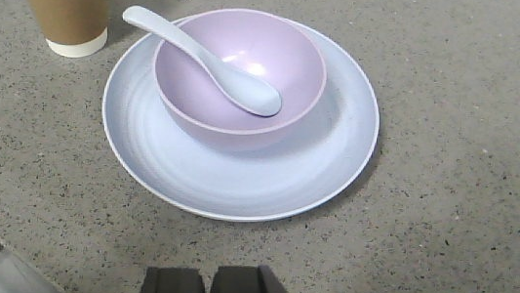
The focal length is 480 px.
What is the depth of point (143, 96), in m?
0.425
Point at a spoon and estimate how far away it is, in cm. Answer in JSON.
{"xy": [245, 89], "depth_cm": 41.9}
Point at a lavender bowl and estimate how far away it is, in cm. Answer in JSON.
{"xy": [260, 42], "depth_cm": 42.2}
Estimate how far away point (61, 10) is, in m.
0.410
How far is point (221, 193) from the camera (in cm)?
37.1
